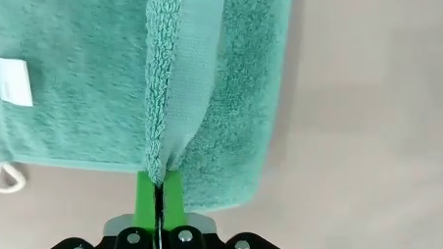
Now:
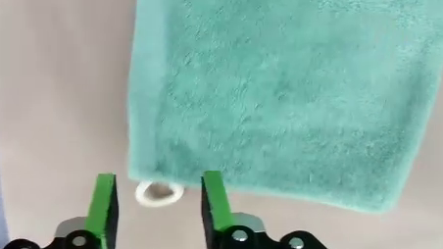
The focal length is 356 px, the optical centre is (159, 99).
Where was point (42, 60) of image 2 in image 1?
out of view
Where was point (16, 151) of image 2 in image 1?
out of view
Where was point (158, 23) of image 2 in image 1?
out of view
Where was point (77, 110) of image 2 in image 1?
out of view
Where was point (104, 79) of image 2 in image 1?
out of view
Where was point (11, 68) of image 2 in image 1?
out of view
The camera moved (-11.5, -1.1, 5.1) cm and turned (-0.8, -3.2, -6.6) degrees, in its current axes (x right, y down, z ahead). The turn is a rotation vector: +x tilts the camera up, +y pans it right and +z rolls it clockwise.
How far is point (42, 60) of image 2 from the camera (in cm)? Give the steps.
Match in image 1: out of view, so can't triangulate
Depth by eye ≈ 20.7 cm
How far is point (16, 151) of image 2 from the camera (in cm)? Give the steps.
Match in image 1: out of view, so can't triangulate
Depth by eye ≈ 23.5 cm
